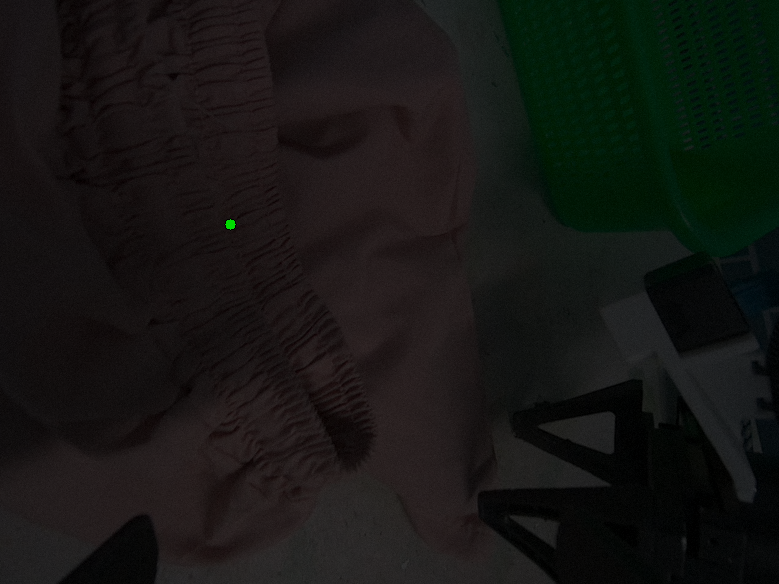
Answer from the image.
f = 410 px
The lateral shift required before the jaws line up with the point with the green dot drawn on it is 5 centimeters to the left.
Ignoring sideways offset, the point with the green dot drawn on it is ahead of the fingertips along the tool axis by 9 centimeters.
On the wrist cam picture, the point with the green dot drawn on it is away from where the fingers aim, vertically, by 4 centimeters up.
